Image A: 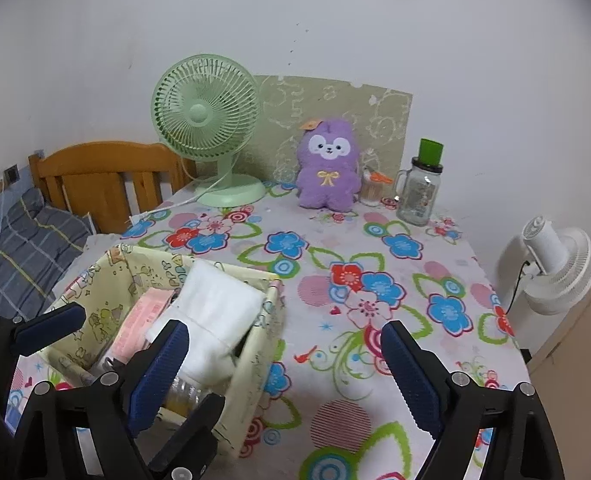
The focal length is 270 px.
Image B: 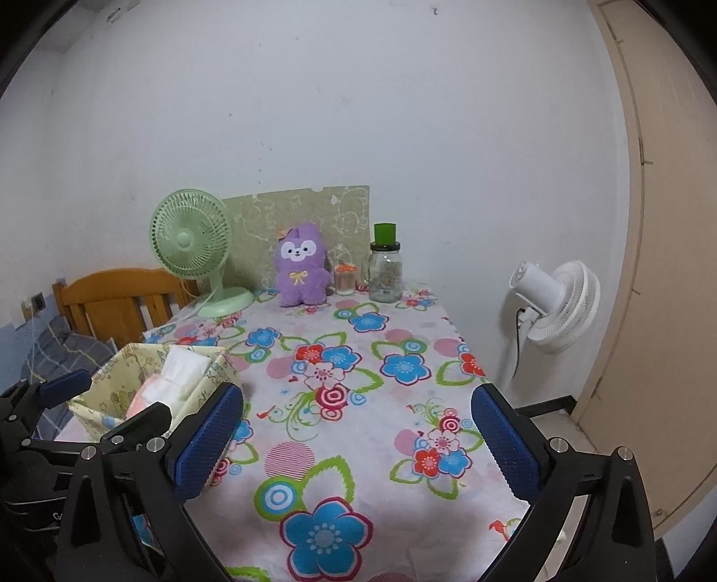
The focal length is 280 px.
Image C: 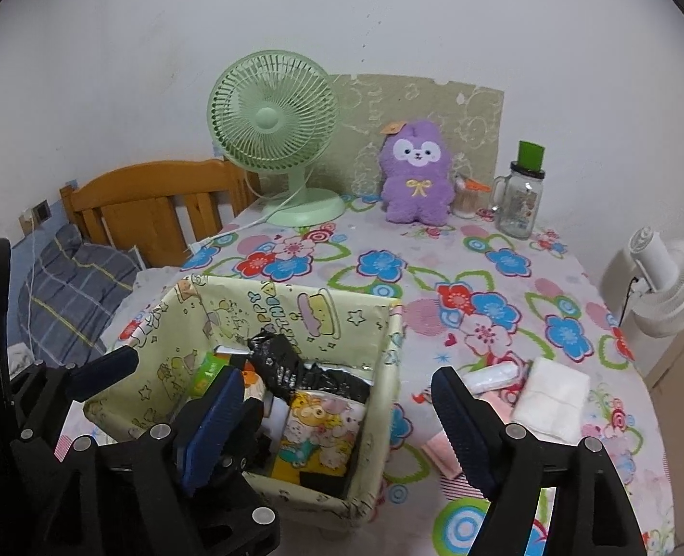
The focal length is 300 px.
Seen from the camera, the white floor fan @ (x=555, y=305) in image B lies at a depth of 633 mm.
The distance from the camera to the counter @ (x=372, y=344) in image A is 294 mm.
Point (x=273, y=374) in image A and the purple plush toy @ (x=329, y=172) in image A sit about 429 mm from each other.
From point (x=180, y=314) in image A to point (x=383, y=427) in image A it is 220 mm.
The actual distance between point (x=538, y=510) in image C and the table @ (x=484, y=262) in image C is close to 375 mm.
